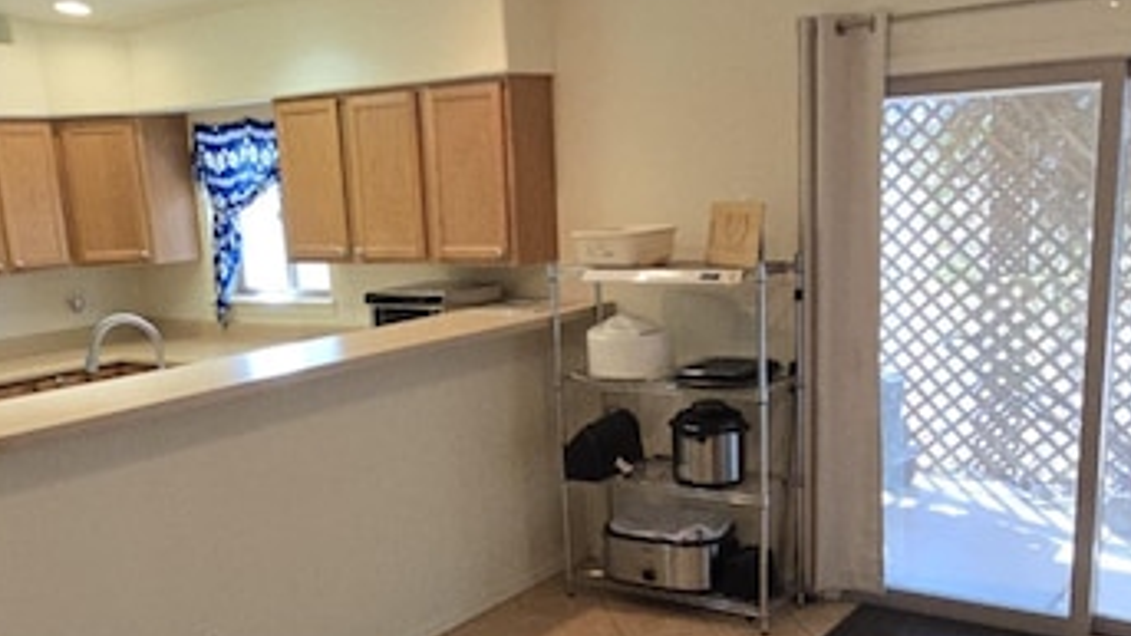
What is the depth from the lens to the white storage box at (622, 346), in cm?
434.4
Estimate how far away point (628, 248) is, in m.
4.230
